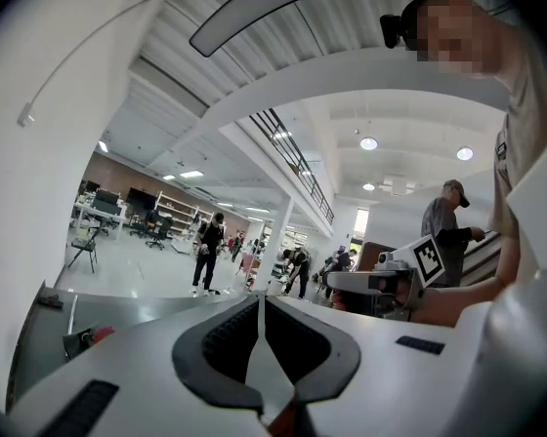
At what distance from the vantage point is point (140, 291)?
1729 mm

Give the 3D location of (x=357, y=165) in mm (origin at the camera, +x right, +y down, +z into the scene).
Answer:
(3891, -2452, 6175)

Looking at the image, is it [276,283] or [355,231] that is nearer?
[276,283]

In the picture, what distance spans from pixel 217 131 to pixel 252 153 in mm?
704

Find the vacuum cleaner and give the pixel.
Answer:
(88, 340)

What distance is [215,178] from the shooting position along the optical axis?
453.7 cm

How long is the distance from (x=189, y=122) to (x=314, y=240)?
24.066 ft

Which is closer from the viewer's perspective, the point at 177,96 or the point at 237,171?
the point at 177,96

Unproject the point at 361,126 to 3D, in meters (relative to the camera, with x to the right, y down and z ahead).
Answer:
(3.102, -3.213, 4.321)

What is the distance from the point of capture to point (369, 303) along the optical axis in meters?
0.201

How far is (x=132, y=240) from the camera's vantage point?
3.644m

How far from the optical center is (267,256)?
3.441 meters

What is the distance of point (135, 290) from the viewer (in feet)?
5.514

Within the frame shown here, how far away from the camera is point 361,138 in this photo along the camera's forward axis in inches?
187.95

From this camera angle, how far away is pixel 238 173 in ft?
12.333

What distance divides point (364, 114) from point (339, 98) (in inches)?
39.18

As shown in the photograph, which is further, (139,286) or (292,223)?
(292,223)

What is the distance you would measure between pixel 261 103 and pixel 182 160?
11.527 feet
